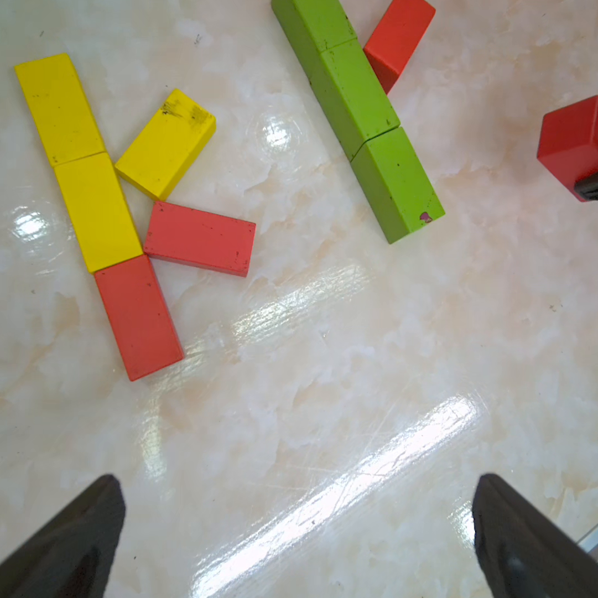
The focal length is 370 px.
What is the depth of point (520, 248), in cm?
27.5
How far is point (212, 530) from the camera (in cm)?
21.0
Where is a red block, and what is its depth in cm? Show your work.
Position in the image: (199, 237)
Endpoints: (148, 227), (251, 251)
Apparent size = sqrt((251 - 148)^2 + (251 - 227)^2) = 106 px
Actual size ≈ 5.9 cm
Distance = focal length * actual size / apparent size = 370 * 5.9 / 106 = 20.6 cm
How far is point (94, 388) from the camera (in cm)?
20.6
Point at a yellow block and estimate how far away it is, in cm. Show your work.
Position in the image: (164, 143)
Endpoints: (136, 186), (198, 105)
Apparent size = sqrt((198 - 136)^2 + (186 - 105)^2) = 102 px
Actual size ≈ 6.0 cm
Distance = focal length * actual size / apparent size = 370 * 6.0 / 102 = 21.8 cm
